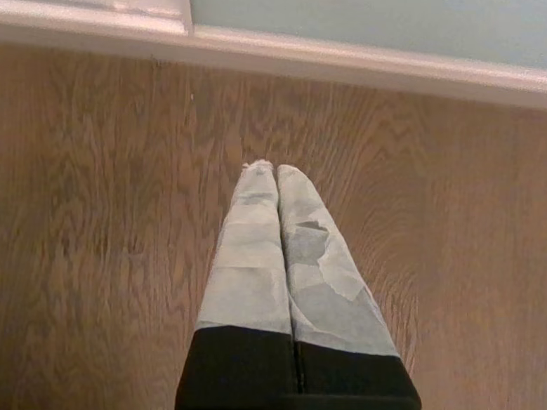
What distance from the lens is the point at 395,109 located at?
2.099 feet

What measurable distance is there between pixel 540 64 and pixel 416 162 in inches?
7.08

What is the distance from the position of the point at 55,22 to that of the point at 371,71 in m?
0.41

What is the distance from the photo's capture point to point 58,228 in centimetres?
56.5

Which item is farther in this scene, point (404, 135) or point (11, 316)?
point (404, 135)

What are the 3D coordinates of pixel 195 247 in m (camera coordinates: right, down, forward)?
(-0.104, 0.055, 0.586)

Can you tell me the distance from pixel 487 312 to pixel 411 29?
0.39 metres

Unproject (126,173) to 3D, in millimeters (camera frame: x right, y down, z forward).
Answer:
(-196, -43, 584)

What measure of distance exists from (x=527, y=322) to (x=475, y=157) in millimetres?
234

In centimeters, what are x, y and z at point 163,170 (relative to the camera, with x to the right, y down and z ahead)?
(-14.8, -4.7, 59.0)

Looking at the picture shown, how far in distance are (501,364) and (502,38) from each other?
1.364 feet

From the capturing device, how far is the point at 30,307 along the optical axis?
1.807ft

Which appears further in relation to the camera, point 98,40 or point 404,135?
point 404,135

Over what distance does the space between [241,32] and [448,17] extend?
0.23 metres

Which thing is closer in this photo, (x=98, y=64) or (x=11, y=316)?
(x=11, y=316)

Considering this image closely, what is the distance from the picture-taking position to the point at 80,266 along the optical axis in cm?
56.4

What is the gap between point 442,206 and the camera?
63.7 centimetres

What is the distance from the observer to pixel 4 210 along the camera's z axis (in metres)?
0.56

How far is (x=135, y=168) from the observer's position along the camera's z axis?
586 mm

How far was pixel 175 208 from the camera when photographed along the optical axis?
0.59 metres

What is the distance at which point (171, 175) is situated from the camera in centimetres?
59.1
